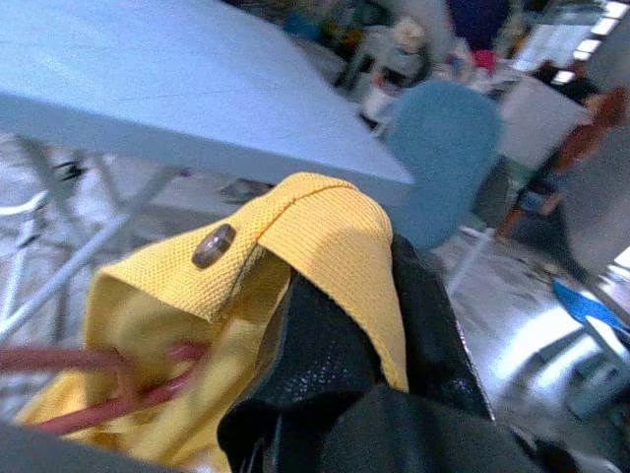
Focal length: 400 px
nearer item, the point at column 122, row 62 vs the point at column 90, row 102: point at column 90, row 102
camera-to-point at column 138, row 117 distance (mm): 387
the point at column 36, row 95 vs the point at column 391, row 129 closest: point at column 36, row 95
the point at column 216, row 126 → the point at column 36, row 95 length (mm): 161
